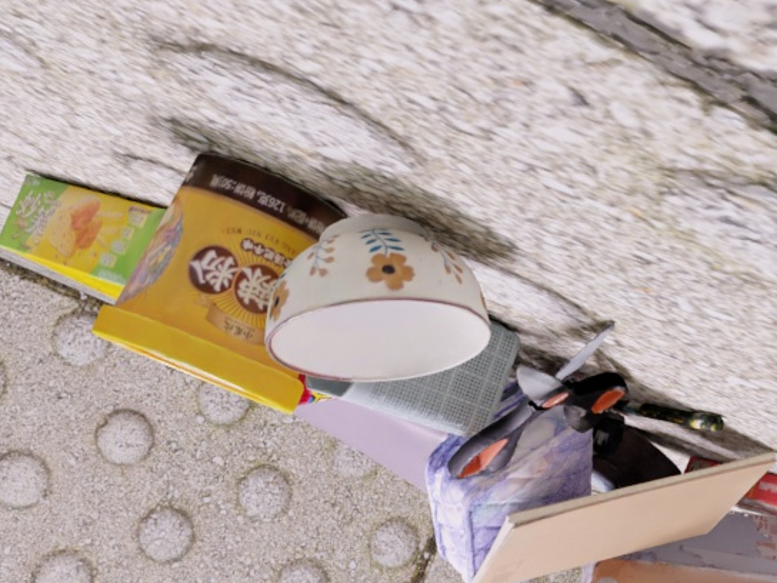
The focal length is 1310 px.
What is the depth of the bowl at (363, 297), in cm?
67.0
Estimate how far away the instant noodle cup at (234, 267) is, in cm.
73.0
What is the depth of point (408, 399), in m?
0.846
